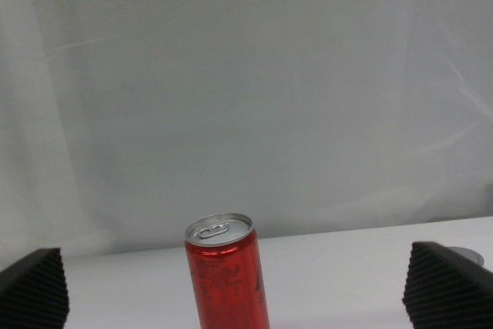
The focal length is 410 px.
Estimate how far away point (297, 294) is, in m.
0.460
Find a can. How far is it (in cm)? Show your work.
Position in the image: (221, 234)
Endpoints: (191, 278), (260, 268)
Size in pixels = √((260 − 191)² + (278 − 268)²) = 70 px
Real size ≈ 5.1 cm
Depth = focal length × real size / size in pixels = 410 × 5.1 / 70 = 29.9 cm
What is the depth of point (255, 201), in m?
0.610
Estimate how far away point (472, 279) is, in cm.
9.1
